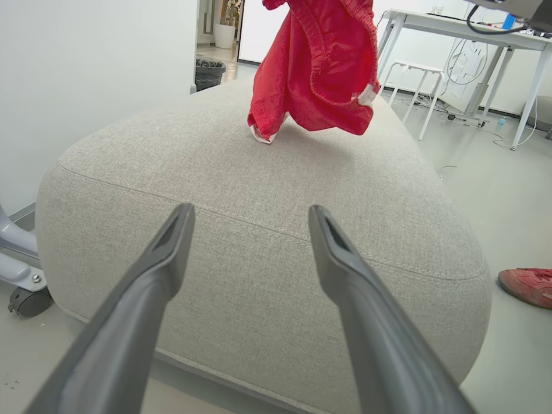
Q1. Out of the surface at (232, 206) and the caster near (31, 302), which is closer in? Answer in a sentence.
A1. The surface at (232, 206) is closer.

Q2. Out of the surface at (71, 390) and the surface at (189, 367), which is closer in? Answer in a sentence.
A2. The surface at (71, 390) is closer.

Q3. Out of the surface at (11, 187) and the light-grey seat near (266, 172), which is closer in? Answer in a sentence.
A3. The light-grey seat near (266, 172) is closer.

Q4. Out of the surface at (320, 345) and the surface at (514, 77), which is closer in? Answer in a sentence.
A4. The surface at (320, 345) is closer.

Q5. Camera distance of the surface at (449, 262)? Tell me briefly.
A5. Approximately 0.288 meters.

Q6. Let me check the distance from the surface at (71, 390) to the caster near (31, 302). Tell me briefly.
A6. Estimated: 0.578 meters.

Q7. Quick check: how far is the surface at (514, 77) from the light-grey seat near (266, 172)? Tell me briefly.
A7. Best guess: 4.180 meters.

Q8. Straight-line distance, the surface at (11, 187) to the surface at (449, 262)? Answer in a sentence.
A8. The distance is about 0.772 meters.

